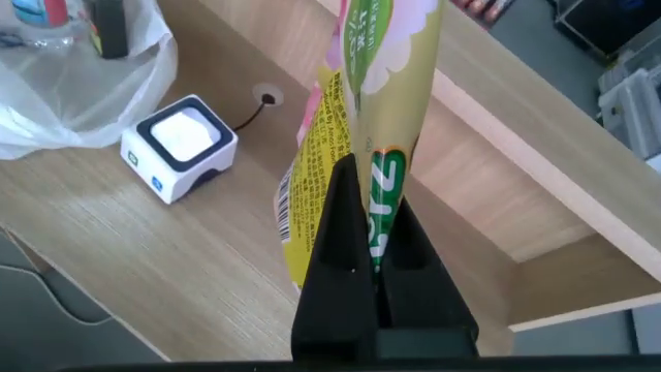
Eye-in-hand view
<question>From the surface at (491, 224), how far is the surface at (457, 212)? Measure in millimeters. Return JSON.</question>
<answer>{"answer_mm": 65}</answer>
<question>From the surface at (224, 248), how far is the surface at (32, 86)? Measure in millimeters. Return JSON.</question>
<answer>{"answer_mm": 318}</answer>
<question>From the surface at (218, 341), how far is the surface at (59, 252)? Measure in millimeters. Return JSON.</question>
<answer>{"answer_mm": 199}</answer>
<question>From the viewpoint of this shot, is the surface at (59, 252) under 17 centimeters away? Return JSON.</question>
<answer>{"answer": false}</answer>
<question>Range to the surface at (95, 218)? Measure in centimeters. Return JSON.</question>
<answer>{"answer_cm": 39.3}</answer>
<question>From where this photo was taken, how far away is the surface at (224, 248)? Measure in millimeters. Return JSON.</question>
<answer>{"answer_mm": 441}</answer>
